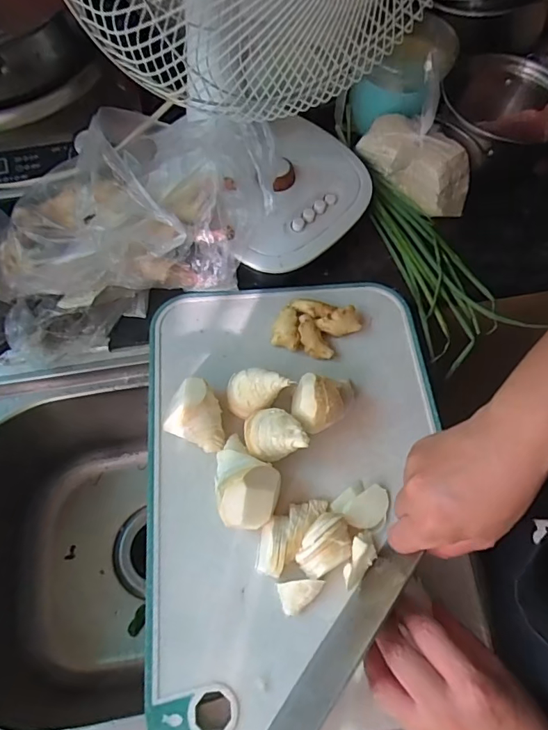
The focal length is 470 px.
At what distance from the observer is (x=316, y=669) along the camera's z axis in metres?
0.362

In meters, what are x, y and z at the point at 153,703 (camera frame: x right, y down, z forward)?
(-0.090, 0.252, 0.348)

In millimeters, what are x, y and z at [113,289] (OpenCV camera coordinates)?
(-163, -77, 487)

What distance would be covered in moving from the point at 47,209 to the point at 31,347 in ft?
0.442

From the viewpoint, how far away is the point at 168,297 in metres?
0.504

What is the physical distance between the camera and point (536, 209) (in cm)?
59.0

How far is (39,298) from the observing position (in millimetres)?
484

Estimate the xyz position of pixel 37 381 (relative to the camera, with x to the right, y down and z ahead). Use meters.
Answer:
(-0.237, 0.016, 0.480)

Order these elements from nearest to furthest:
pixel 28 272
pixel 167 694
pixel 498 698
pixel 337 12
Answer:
pixel 498 698, pixel 337 12, pixel 167 694, pixel 28 272

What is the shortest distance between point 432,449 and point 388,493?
0.114 meters

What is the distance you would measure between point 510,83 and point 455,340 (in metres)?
0.360

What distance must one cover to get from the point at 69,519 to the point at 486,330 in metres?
0.538

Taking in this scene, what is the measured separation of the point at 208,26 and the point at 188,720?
20.03 inches

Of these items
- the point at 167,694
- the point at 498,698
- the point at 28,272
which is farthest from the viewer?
the point at 28,272

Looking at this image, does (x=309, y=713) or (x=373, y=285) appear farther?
(x=373, y=285)

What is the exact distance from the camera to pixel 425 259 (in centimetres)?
54.0

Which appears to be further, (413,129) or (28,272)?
(413,129)

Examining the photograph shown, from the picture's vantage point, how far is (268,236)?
50.1 centimetres

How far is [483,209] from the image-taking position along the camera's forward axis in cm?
58.5

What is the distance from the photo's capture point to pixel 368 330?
1.646 ft

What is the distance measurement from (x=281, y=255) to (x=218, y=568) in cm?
30.7

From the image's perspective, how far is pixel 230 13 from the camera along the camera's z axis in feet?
1.126
